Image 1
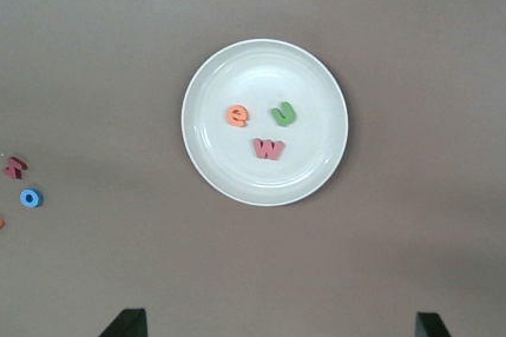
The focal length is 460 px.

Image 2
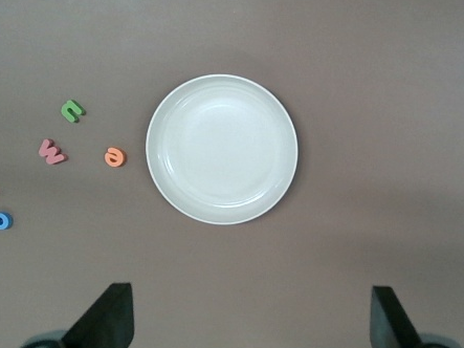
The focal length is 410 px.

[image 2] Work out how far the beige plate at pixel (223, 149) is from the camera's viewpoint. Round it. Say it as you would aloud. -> fifty-five centimetres
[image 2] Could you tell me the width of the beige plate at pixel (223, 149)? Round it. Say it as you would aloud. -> twenty centimetres
